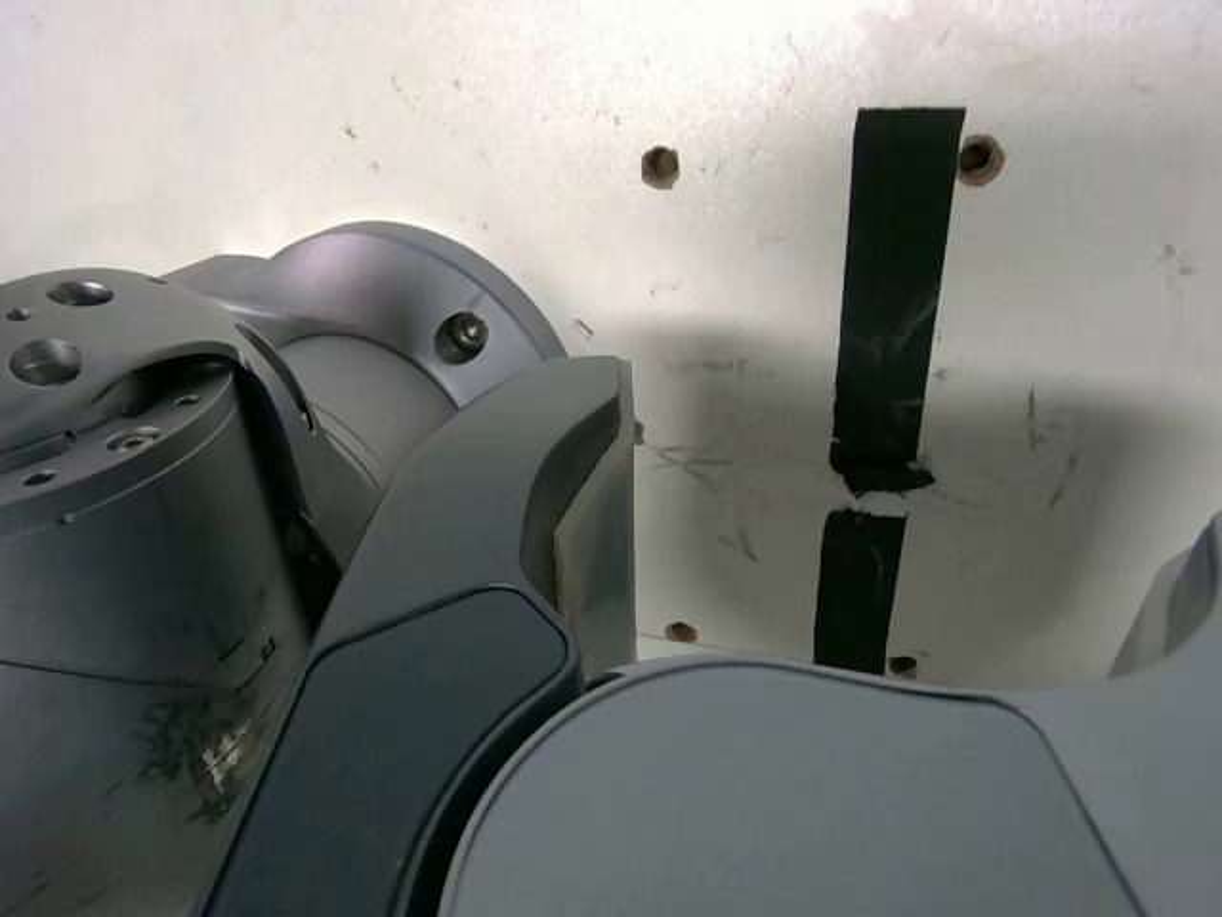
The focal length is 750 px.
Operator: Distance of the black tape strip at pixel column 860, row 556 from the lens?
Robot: roughly 19.2 centimeters
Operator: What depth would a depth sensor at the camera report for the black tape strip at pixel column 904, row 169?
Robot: roughly 14.5 centimeters
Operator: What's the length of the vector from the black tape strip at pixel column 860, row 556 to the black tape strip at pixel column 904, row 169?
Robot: roughly 9.5 centimeters
